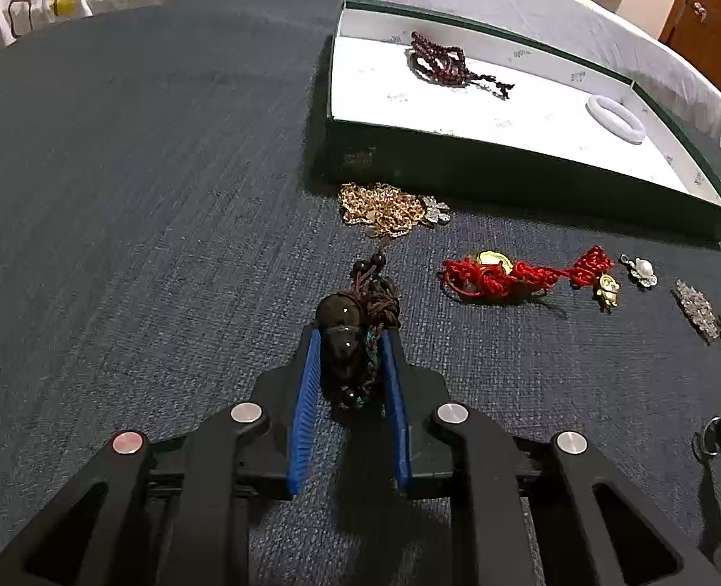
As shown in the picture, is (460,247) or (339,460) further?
(460,247)

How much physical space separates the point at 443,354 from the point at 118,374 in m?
0.116

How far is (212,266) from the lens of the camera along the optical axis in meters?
0.145

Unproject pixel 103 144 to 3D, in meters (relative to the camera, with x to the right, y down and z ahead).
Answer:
(-0.146, -0.080, 0.173)

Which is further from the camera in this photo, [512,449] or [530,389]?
[530,389]

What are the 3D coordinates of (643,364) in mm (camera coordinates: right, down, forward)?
(135, 39, 149)

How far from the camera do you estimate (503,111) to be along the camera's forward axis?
0.252 meters

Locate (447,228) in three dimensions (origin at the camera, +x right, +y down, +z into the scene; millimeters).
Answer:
(40, -29, 175)

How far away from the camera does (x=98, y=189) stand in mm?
156

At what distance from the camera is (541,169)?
0.169m

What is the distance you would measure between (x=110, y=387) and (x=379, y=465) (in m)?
0.093

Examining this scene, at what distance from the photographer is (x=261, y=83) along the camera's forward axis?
225 millimetres

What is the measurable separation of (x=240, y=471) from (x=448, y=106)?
251 mm

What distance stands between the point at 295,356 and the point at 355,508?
0.170ft

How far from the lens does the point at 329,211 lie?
6.68 inches

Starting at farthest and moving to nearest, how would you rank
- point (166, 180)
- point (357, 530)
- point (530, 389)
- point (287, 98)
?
point (287, 98), point (166, 180), point (530, 389), point (357, 530)

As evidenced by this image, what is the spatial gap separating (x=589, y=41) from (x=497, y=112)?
0.422 metres

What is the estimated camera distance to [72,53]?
0.767 feet

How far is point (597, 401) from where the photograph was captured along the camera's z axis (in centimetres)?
13.7

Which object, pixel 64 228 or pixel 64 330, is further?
pixel 64 228

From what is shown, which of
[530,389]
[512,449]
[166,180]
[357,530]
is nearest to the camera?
[512,449]

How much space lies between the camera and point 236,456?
0.067 m

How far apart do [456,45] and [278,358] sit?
317mm
